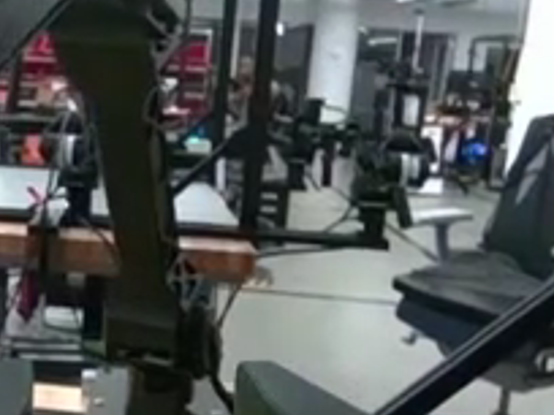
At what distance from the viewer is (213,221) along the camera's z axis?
204.0 cm

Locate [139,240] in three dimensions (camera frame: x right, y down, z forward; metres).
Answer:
(-0.102, 0.024, 0.648)

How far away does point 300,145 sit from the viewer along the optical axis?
2.632 m

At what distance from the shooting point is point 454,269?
2.939m

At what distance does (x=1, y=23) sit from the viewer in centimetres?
41.3

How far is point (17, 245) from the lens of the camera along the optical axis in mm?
1714

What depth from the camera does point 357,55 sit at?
5261 millimetres

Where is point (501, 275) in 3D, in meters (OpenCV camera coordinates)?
(0.652, 0.210, 2.883)

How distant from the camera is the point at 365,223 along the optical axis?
77.40 inches

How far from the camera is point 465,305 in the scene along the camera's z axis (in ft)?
8.467

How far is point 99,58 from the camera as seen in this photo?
552 mm

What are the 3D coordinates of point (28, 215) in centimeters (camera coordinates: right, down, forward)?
(-54.2, 1.6, 187.1)
